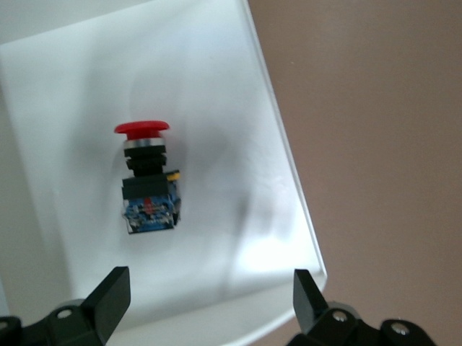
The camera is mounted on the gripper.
1. What is the lateral distance, with direction, from the gripper tips to the red-capped button? Use a full sentence.
The off-center distance of the red-capped button from the gripper centerline is 5.7 cm to the left.
2. The red-capped button: still ahead of the fingertips after they advance 2 cm in the direction they face? Write 1 for yes and 0 for no.
1
